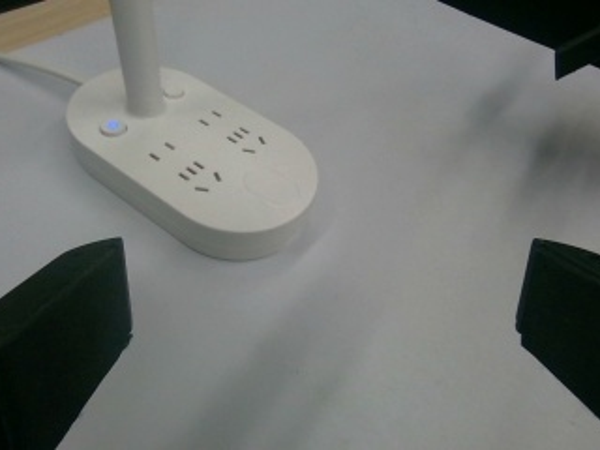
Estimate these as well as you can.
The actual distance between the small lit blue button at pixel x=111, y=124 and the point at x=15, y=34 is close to 9.2 in.
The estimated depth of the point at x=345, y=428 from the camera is 7.8 in.
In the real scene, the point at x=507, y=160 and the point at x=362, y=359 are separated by 9.1 in, point to point.
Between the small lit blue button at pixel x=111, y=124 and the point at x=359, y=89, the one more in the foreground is the small lit blue button at pixel x=111, y=124.
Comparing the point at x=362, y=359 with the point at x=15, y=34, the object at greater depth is the point at x=15, y=34.
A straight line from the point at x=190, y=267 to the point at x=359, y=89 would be 9.4 in long.
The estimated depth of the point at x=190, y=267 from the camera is 9.3 in.
